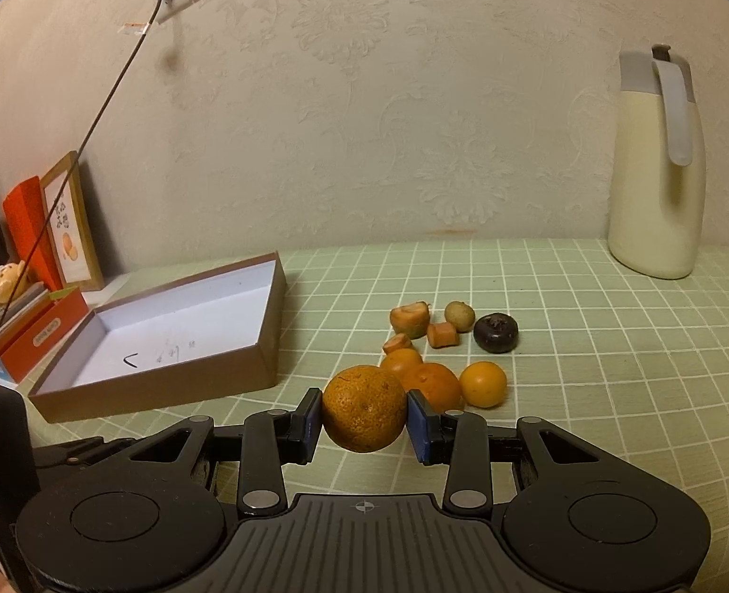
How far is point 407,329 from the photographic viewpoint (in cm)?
31.4

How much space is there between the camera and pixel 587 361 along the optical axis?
24.7 cm

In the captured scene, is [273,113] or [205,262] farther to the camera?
[205,262]

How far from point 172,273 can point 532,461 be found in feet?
2.229

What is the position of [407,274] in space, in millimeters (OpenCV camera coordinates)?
(52, -27, 431)

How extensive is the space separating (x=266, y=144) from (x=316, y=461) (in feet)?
1.559

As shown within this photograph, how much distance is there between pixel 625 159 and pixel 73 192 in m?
1.020

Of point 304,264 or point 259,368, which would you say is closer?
point 259,368

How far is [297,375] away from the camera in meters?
0.306

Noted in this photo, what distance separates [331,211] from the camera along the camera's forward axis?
0.547 m

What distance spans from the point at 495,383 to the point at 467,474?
172mm

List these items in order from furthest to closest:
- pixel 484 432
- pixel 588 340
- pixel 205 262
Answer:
pixel 205 262, pixel 588 340, pixel 484 432

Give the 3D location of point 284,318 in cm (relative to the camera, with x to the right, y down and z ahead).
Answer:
(-9.1, 2.4, 39.7)

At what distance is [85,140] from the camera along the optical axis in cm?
41.2

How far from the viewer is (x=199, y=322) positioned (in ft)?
1.383

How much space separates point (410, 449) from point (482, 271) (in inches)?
9.93

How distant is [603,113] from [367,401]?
0.496 m

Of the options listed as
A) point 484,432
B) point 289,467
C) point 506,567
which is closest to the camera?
point 506,567

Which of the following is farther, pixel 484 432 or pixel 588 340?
pixel 588 340

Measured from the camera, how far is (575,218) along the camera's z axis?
1.460ft

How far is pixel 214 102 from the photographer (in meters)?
0.488

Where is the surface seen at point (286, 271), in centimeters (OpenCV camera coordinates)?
(-11.4, -3.7, 51.2)

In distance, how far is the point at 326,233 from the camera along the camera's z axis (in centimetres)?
56.9
